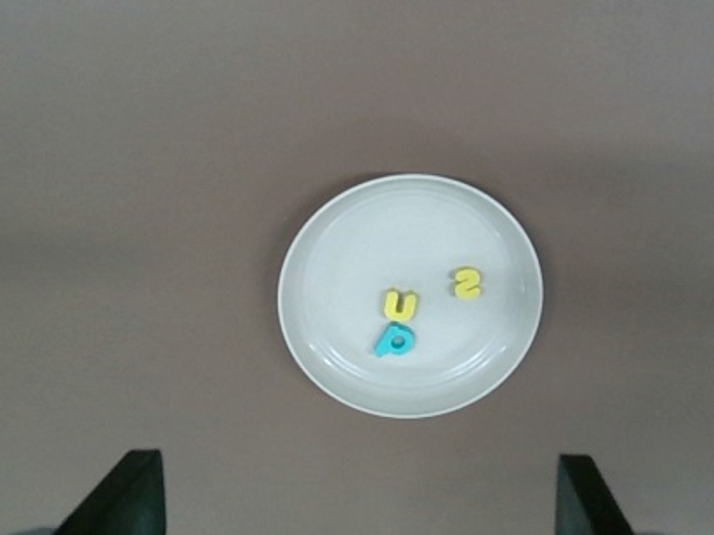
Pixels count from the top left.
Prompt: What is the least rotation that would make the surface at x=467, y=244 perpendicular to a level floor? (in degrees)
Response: 88 deg

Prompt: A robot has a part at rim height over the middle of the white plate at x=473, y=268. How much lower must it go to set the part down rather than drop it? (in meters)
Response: 0.02 m

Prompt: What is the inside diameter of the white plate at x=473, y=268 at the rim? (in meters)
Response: 0.19 m

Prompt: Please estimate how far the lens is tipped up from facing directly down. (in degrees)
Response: 21 deg

